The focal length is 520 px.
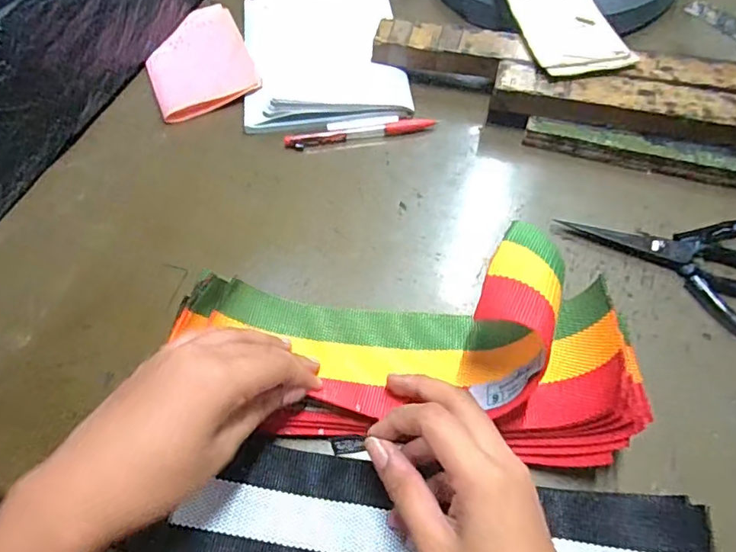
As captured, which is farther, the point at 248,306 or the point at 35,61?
the point at 35,61

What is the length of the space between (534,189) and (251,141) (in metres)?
0.251

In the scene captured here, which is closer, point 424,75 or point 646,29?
point 424,75

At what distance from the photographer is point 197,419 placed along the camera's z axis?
0.240 m

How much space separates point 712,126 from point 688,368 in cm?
19.6

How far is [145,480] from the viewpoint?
22.9cm

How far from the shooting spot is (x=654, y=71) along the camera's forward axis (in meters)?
0.442

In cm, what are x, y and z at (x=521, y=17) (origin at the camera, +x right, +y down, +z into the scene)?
(13.8, -23.3, 47.1)

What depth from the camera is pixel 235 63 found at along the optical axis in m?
0.504

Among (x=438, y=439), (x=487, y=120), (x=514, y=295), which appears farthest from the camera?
(x=487, y=120)

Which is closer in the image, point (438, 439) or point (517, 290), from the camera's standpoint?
point (438, 439)

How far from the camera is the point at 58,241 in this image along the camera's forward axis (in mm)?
464

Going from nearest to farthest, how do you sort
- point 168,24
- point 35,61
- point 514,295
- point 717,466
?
point 514,295, point 717,466, point 35,61, point 168,24

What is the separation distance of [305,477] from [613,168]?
345mm

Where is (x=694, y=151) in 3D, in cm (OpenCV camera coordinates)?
(26.0, -10.0, 42.8)

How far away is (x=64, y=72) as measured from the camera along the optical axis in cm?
41.8

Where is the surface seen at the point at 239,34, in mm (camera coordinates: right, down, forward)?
(-135, -254, 537)

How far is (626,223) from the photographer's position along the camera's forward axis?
41.5 centimetres

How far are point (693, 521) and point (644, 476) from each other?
38 millimetres

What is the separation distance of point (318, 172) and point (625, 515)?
1.068 ft

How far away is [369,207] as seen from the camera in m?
0.426

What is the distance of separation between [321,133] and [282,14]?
179 mm

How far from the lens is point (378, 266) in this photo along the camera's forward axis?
1.299 feet
